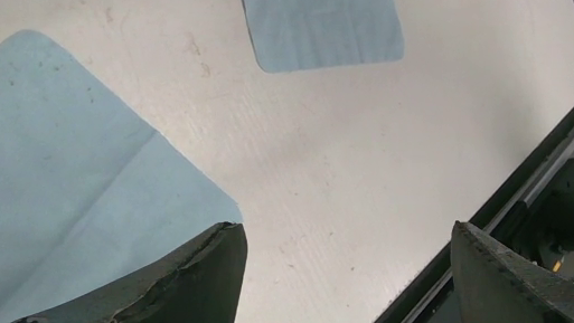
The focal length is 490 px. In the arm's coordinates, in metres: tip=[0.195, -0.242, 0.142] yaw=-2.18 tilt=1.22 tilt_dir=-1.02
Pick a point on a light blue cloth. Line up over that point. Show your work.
Light blue cloth: at (5, 158)
Where the gripper would land: (160, 239)
Offset right in the image: about -0.066 m
Offset up in the image: about 0.031 m
Image right, in the arm's axes = (cos(yaw), sin(yaw)) = (cos(-2.18), sin(-2.18)) = (-0.572, -0.820)
Image up, in the arm's axes = (-sin(yaw), cos(yaw)) = (0.820, -0.572)
Move = offset right * image right + offset up * image up = -0.066 * (-0.572, -0.820) + 0.031 * (0.820, -0.572) = (0.063, 0.036) m
Goal = tip + move = (0.195, -0.242) + (0.063, 0.036) = (0.258, -0.206) m
Length of the move = sqrt(0.063^2 + 0.036^2) = 0.073 m
Lined up to begin with (within 0.02 m)? 0.073 >= 0.02, so no
